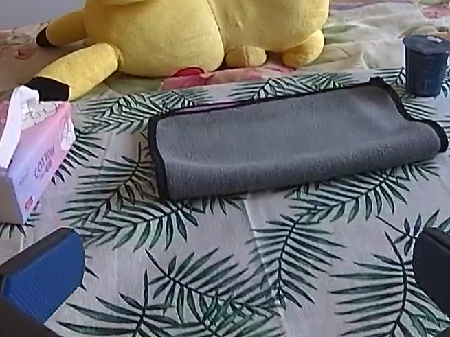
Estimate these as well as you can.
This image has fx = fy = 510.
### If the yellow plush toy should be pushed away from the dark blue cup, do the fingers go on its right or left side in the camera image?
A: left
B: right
B: right

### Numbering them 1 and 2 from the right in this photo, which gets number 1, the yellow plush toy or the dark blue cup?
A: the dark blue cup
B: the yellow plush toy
A: the dark blue cup

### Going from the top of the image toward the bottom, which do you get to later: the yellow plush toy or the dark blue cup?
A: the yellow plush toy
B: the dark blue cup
B: the dark blue cup

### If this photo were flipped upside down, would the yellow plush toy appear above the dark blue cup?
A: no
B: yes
A: no

